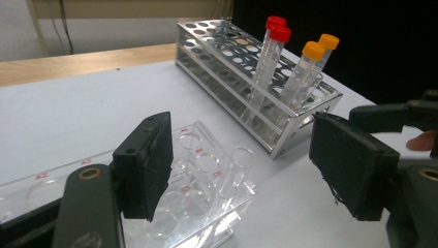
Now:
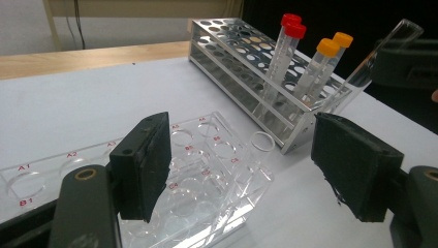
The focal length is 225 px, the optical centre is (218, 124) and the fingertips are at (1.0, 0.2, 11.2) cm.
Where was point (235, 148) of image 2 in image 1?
[218, 160]
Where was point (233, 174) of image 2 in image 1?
[216, 187]
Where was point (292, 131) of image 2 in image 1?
[280, 136]
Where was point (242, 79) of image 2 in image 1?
[229, 82]
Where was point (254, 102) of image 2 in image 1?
[242, 106]
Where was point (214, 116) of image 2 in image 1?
[197, 126]
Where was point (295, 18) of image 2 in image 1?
[280, 20]
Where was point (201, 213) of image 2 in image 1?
[186, 228]
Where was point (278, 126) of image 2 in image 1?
[266, 131]
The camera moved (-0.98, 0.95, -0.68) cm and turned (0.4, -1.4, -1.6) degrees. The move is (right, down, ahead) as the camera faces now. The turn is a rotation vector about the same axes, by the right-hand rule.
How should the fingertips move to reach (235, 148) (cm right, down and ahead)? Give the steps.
Match in image 1: (218, 160)
Lens distortion: small
Corrected for the turn = (218, 160) rotated by (-0.4, 1.4, 1.6) degrees = (222, 162)
Shift in y = 162 − 148 = 14 px
Pixels from centre = 162 − 124 = 38 px
Depth = (focal length × move down − pixels from centre × move ahead) ÷ shift = (225 × 0.95 − 38 × (-0.68)) ÷ 14 = (213.75 − (-25.84)) ÷ 14 = 239.59 ÷ 14 = 17.1 cm
Right of the camera = (x − centre x) × depth ÷ focal length = (235 − 218) × 17.1 ÷ 225 = 1.3 cm
Down from the camera = (y − centre y) × depth ÷ focal length = (148 − 124) × 17.1 ÷ 225 = 1.8 cm
From the fingertips = (right, down, depth) − fingertips = (1.3, 1.8, 17.1) − (1.0, 0.2, 11.2) = (0.3, 1.6, 5.9) cm
Would closing now pinch that exact spot? no
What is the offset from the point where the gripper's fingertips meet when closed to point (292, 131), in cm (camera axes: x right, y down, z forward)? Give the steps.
Match in image 1: (280, 136)
Lens distortion: small
Corrected for the turn = (280, 136) rotated by (-0.4, 1.4, 1.6) degrees = (286, 139)
Shift in y = 139 − 131 = 8 px, too small to triangulate
Depth by eye ≈ 26.0 cm
Right of the camera = (x − centre x) × depth ÷ focal length = (292 − 218) × 26.0 ÷ 225 = 8.6 cm
Down from the camera = (y − centre y) × depth ÷ focal length = (131 − 124) × 26.0 ÷ 225 = 0.8 cm
From the fingertips = (right, down, depth) − fingertips = (8.6, 0.8, 26.0) − (1.0, 0.2, 11.2) = (7.6, 0.6, 14.8) cm
Would closing now pinch that exact spot? no
